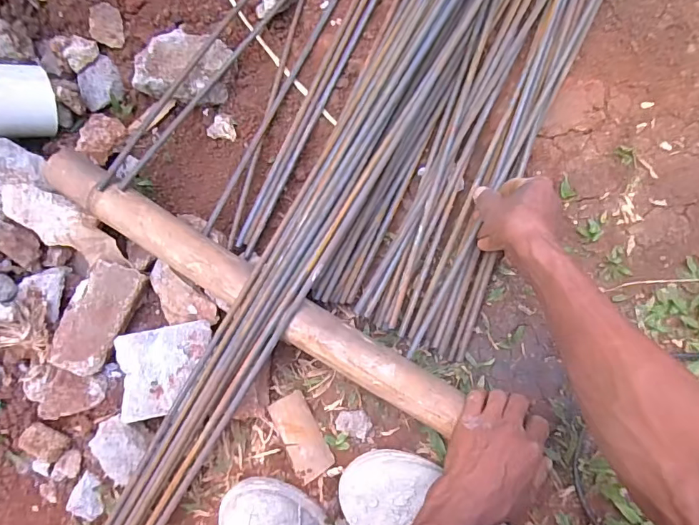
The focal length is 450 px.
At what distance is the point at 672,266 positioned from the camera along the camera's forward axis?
50.0 centimetres

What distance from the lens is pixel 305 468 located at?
49.2 centimetres

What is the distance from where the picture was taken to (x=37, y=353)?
518 millimetres

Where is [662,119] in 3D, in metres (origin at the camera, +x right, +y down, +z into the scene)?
(0.359, -0.163, 0.519)

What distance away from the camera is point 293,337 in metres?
0.472

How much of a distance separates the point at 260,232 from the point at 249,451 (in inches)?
9.92

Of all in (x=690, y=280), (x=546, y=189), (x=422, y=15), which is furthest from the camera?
(x=422, y=15)

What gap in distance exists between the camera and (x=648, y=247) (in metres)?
0.502

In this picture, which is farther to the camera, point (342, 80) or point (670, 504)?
point (342, 80)

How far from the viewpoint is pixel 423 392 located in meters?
0.449

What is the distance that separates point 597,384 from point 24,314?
0.593 meters

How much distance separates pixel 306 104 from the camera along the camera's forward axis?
1.833ft

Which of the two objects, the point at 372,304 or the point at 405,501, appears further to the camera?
the point at 372,304

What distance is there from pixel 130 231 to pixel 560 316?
0.439 metres

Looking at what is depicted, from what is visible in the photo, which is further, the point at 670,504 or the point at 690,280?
the point at 690,280

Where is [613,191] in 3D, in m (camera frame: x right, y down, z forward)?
(0.302, -0.081, 0.517)

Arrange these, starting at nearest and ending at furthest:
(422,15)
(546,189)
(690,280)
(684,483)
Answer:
(684,483)
(546,189)
(690,280)
(422,15)

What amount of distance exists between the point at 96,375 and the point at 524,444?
1.553 feet

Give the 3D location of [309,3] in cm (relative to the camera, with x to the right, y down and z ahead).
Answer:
(-5.2, -33.3, 58.2)

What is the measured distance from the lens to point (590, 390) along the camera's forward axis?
328mm

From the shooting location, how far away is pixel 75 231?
54.0 centimetres

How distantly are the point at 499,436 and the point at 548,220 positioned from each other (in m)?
0.200

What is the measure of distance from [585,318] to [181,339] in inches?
16.08
